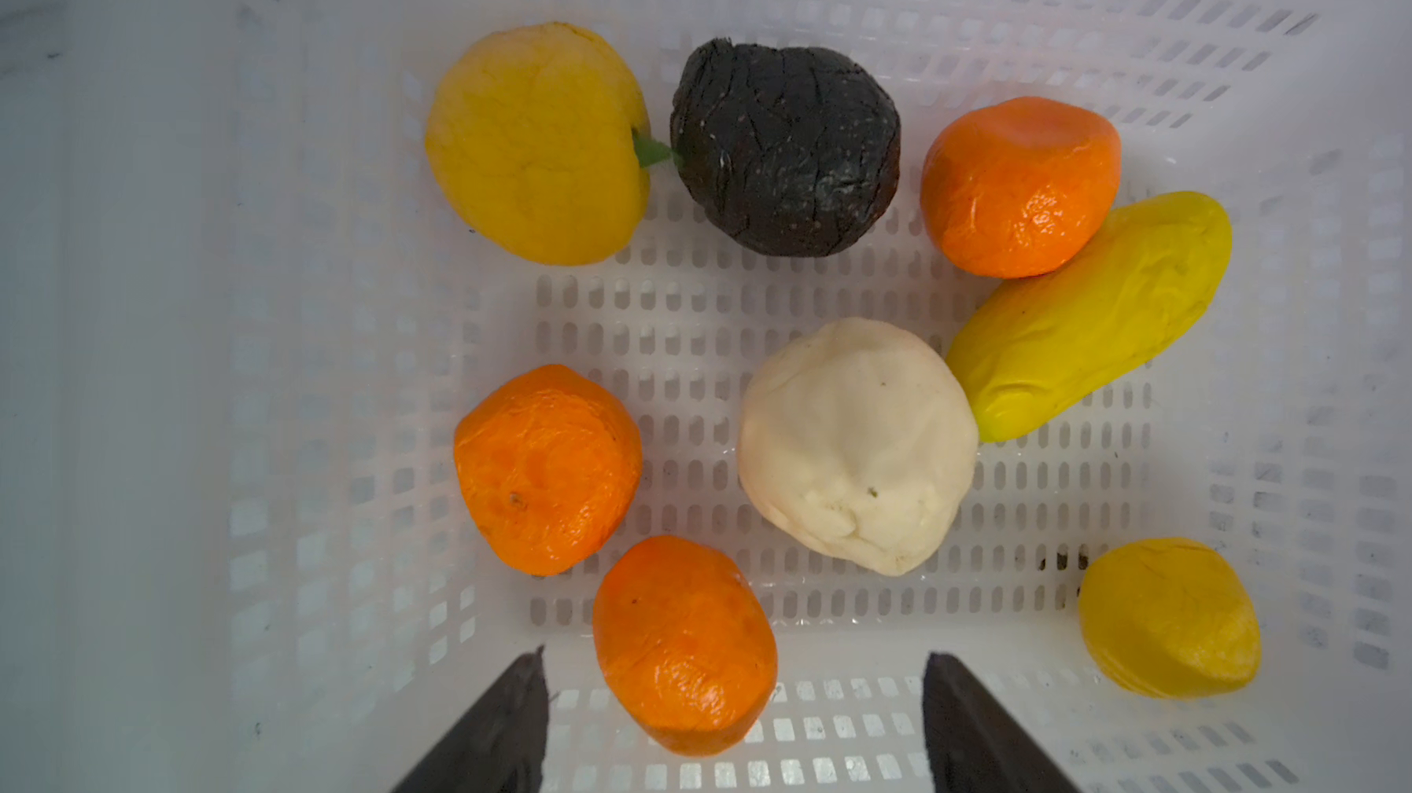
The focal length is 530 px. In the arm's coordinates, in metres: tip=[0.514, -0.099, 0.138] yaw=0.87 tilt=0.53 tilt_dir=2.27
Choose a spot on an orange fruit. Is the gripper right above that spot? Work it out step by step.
Orange fruit: at (1025, 165)
Going straight down, the gripper lands at: (716, 581)
Offset right in the image ~ 0.094 m
Offset up in the image ~ 0.118 m
Image right, in the arm's axes = (cos(yaw), sin(yaw)) = (cos(0.87), sin(0.87)) = (0.645, 0.764)
Image up, in the arm's axes = (-sin(yaw), cos(yaw)) = (-0.764, 0.645)
Move = offset right * image right + offset up * image up = 0.094 * (0.645, 0.764) + 0.118 * (-0.764, 0.645) = (-0.030, 0.148) m
Goal = tip + move = (0.514, -0.099) + (-0.030, 0.148) = (0.484, 0.049) m
Distance to move = sqrt((-0.030)**2 + 0.148**2) = 0.151 m
Lined up (within 0.02 m)? 0.151 >= 0.02, so no
